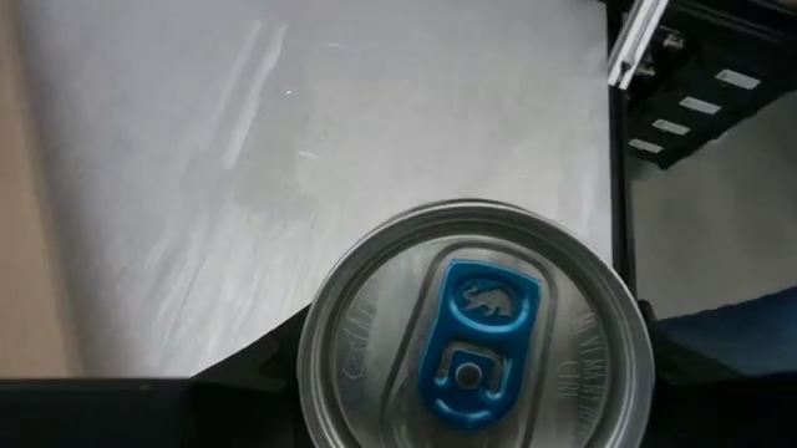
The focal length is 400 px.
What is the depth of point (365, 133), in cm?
28.8
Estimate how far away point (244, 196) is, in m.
0.253
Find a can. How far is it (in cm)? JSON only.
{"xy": [475, 346], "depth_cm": 7.0}
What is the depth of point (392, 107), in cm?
30.2
